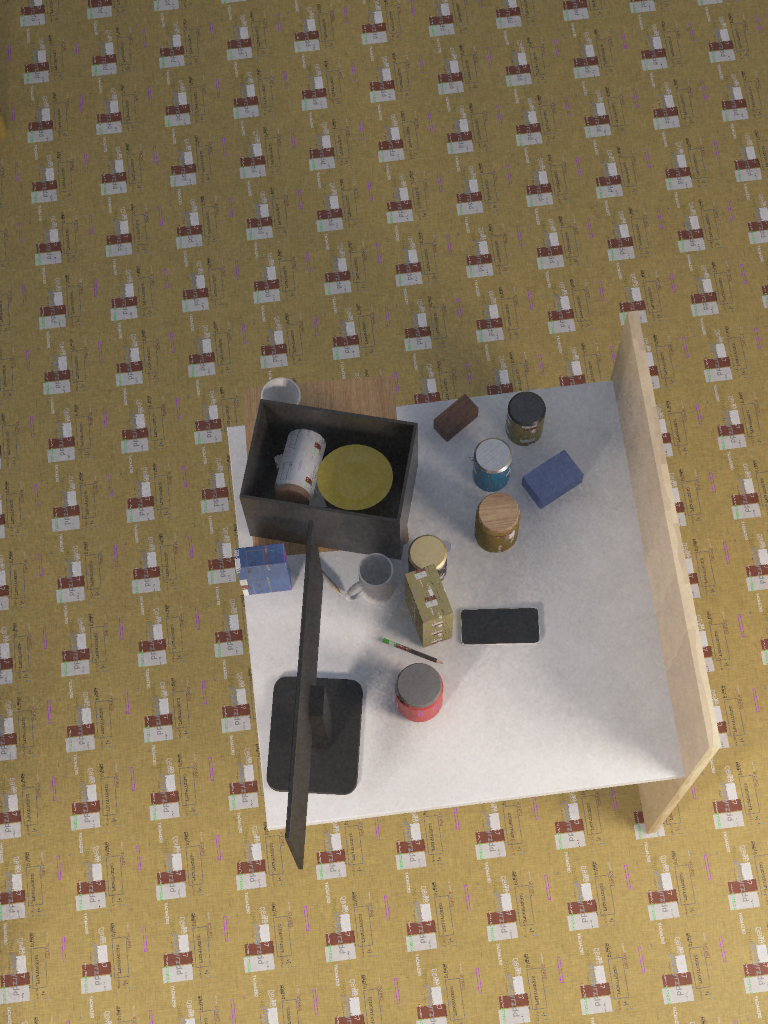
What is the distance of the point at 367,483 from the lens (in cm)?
335.1

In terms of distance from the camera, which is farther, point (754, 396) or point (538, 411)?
point (754, 396)

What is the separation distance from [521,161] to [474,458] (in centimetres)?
130.1

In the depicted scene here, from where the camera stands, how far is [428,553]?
3326mm

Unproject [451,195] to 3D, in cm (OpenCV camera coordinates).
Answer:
(16.8, -78.8, 439.4)

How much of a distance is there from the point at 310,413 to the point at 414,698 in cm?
57.1

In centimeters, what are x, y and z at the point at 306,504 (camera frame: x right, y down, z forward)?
(-14.6, -1.4, 333.2)

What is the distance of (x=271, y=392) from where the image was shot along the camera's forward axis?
11.519 feet

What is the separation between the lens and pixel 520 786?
328.4 centimetres

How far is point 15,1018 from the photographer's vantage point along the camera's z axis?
3747 millimetres

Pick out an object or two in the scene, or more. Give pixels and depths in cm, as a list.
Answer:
- jar (299, 466): 332.6 cm

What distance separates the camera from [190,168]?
174.58 inches

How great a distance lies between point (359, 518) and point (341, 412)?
21.0cm

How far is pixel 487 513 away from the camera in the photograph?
3.331 meters

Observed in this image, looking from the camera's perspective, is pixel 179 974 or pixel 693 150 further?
pixel 693 150

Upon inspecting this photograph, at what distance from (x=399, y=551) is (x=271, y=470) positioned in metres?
0.319

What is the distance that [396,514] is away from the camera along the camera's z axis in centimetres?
346.6

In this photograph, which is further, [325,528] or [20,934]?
[20,934]
